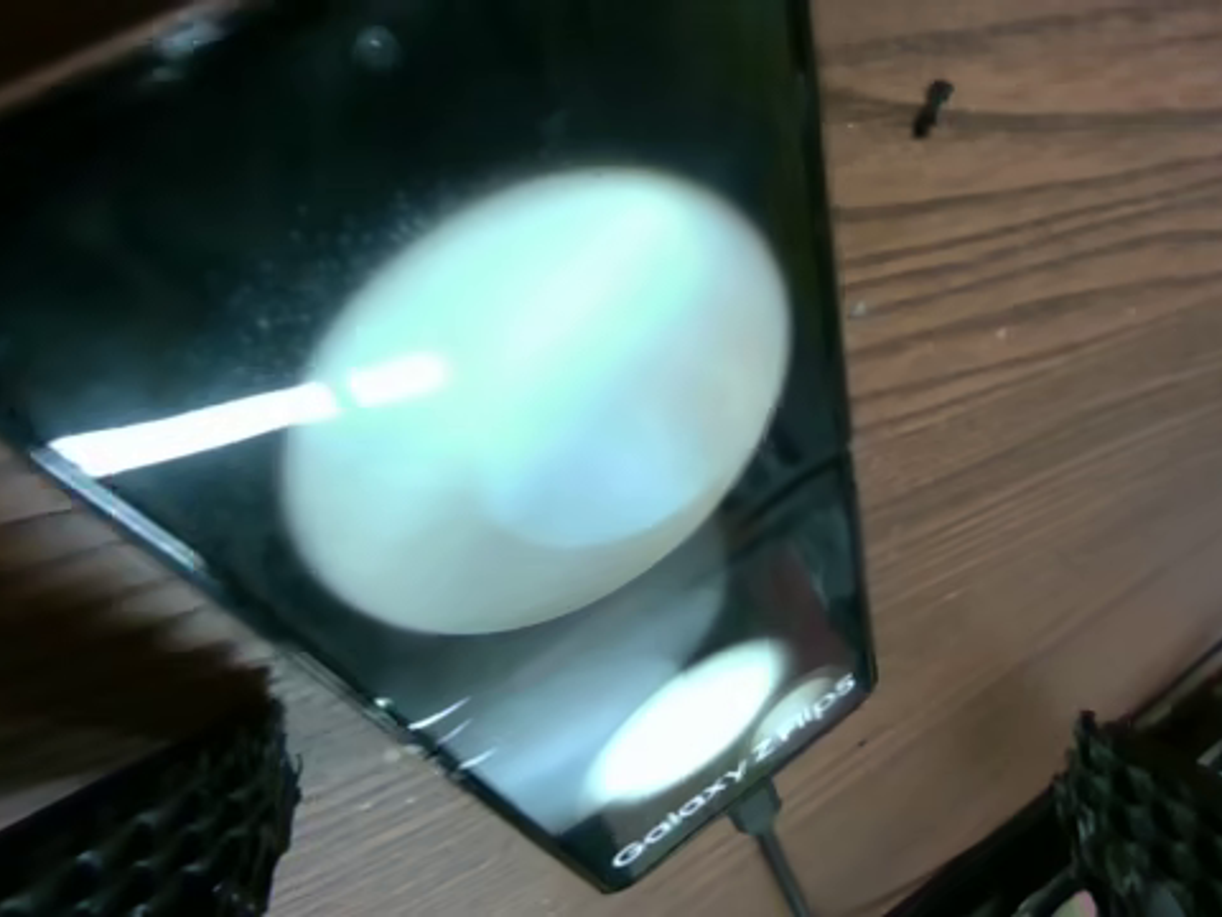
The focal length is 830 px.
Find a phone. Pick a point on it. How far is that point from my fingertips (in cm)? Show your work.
Where the fingertips would meet: at (676, 753), depth ≈ 9.5 cm
Phone: at (507, 434), depth ≈ 8.8 cm
Forward = object depth - fingertip depth = 8.8 - 9.5 = -0.7 cm
Right of the fingertips ≈ -1.8 cm
Down from the fingertips ≈ -3.6 cm
Total distance = sqrt(forward^2 + right^2 + down^2) = sqrt((-0.7)^2 + (-1.8)^2 + (-3.6)^2) = 4.1 cm
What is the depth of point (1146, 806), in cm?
8.1
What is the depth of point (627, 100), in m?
0.072
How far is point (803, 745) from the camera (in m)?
0.176
